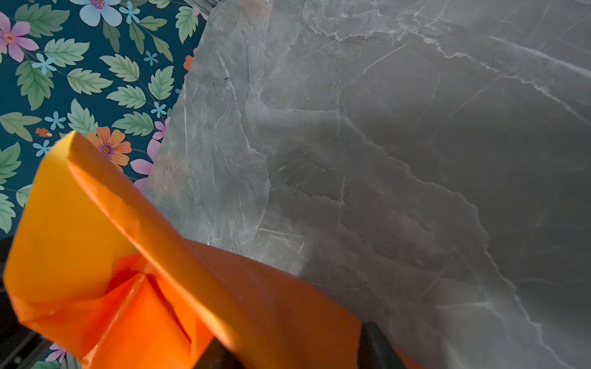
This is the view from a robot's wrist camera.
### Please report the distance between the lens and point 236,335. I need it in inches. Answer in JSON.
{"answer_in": 3.0}

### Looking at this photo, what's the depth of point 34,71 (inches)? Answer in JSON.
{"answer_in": 19.9}

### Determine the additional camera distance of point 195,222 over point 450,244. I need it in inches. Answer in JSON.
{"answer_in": 8.8}

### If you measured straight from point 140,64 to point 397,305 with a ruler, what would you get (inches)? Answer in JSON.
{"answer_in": 26.2}

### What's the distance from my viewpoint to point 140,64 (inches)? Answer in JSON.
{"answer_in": 24.0}

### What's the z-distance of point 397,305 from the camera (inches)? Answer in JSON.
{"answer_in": 7.4}

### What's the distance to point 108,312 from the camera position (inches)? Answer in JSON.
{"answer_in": 5.6}

